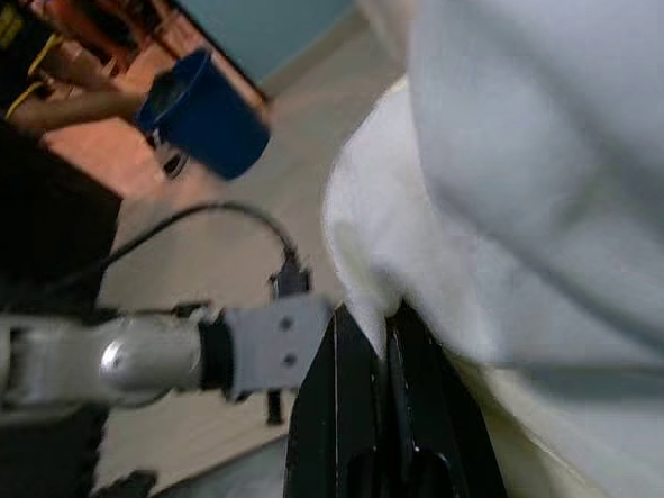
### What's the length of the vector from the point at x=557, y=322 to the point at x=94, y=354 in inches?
About 10.6 inches.

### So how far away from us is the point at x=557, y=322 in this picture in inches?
About 2.8 inches.

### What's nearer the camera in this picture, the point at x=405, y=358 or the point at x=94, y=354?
The point at x=405, y=358.

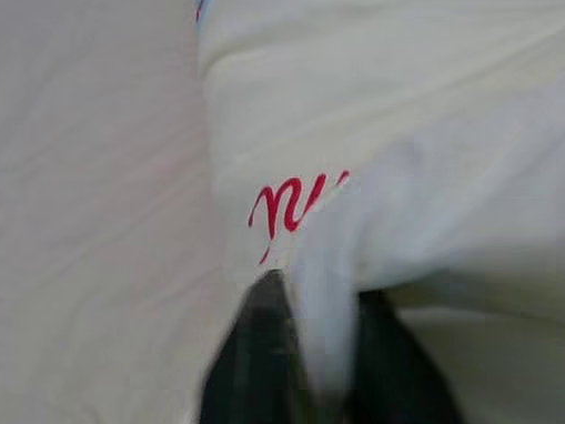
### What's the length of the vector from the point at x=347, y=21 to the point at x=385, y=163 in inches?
About 4.0 inches.

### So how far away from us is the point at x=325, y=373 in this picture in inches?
About 3.0 inches.

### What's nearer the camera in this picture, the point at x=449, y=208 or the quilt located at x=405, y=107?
The point at x=449, y=208.

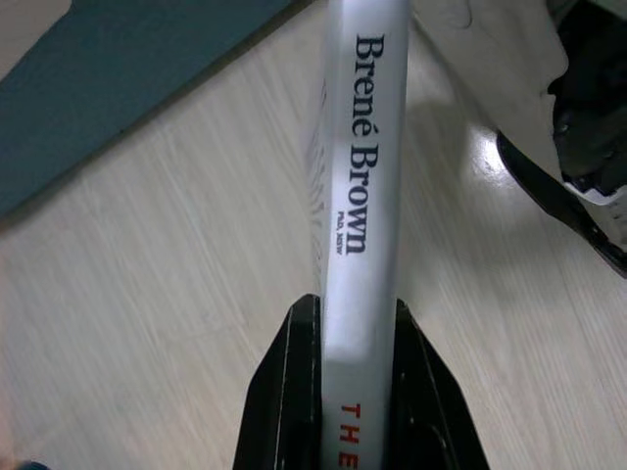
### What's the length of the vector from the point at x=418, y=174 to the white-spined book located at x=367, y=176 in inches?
About 14.7 inches.

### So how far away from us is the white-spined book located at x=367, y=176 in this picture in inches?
About 2.7 inches.

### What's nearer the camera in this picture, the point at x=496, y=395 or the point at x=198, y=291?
The point at x=496, y=395.

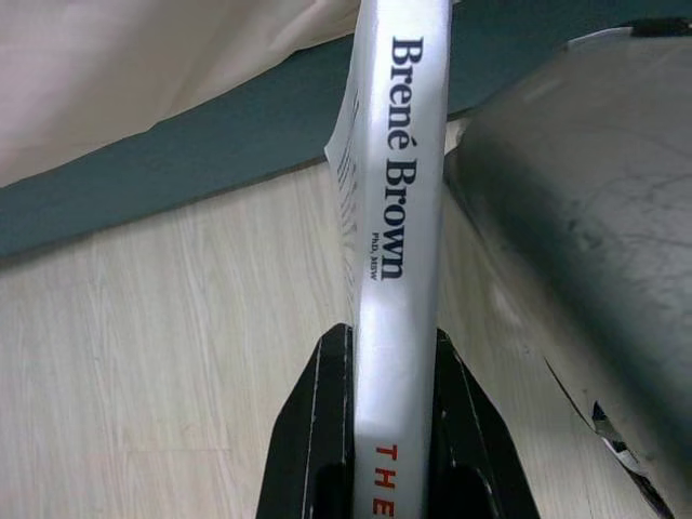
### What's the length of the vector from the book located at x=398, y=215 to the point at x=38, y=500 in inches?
About 33.0 inches.

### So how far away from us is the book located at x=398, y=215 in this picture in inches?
About 2.6 inches.

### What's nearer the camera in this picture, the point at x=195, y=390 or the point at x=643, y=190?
The point at x=643, y=190.

